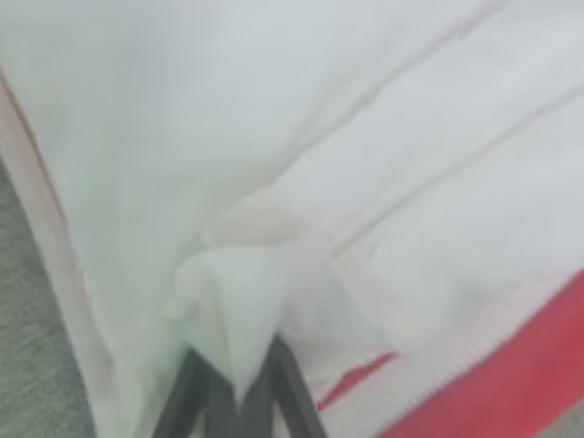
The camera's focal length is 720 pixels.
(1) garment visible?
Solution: Yes
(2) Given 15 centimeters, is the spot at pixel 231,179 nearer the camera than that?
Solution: Yes
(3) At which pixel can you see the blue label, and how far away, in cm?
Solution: Not visible
